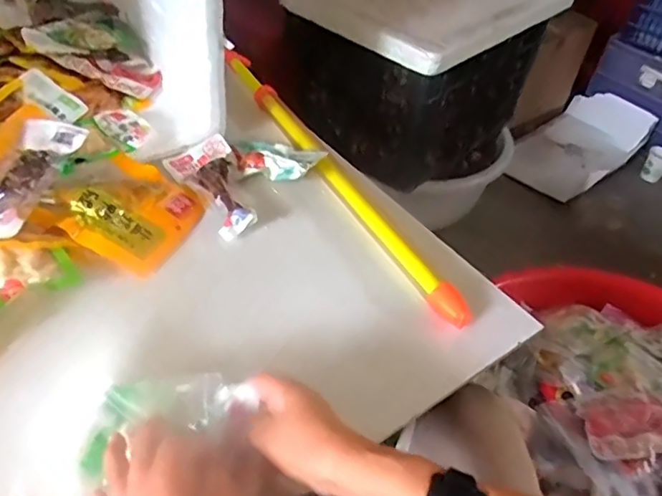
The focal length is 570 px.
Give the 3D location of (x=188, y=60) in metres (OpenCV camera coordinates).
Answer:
(-0.177, -0.233, 0.709)

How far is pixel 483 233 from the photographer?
1358 mm

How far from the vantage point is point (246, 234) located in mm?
627

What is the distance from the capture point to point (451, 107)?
1.071 metres

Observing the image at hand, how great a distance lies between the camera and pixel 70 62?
73.5 cm

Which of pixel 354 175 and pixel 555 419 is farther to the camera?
pixel 555 419

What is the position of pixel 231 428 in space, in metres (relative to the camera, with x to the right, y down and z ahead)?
(-0.072, 0.130, 0.411)

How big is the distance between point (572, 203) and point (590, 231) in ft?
0.300

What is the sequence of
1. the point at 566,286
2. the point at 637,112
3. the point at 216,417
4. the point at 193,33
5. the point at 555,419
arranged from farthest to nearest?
the point at 637,112 > the point at 566,286 > the point at 555,419 > the point at 193,33 > the point at 216,417

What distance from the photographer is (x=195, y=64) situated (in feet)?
2.304

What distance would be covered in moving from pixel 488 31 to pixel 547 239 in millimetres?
627

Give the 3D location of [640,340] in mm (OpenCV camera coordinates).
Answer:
(523, 157, 965)

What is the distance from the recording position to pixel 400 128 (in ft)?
3.667

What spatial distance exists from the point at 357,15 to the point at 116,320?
2.287ft

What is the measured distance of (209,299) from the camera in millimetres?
562

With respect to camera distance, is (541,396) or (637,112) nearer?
(541,396)

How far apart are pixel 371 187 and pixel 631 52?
4.563 feet

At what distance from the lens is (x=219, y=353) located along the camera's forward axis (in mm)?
520

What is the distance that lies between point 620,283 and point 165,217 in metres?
0.825

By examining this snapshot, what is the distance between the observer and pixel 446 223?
134.0 centimetres

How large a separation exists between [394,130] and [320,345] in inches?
27.18

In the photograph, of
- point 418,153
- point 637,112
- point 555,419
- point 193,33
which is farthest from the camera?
point 637,112

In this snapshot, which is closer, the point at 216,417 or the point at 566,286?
the point at 216,417
